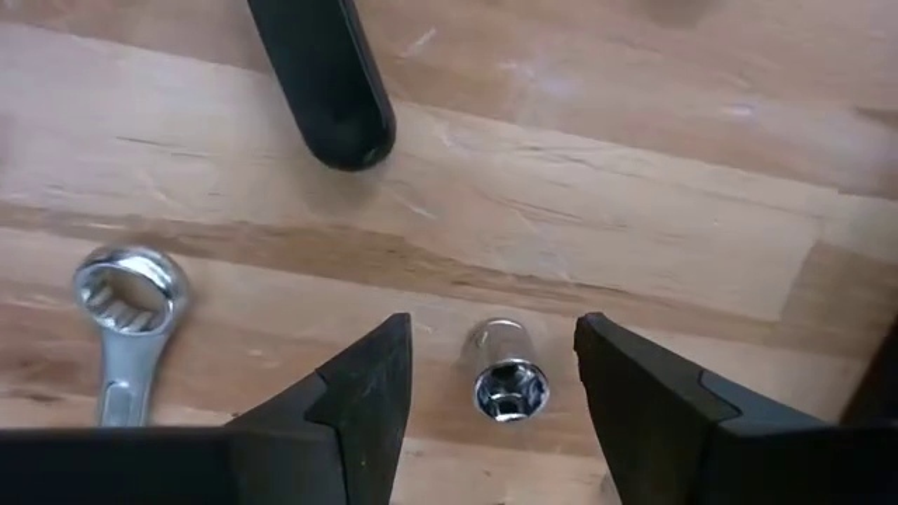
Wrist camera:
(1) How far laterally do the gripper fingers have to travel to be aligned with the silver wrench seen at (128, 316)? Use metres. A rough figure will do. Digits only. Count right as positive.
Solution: -0.09
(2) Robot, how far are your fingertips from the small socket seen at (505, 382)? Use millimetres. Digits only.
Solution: 12
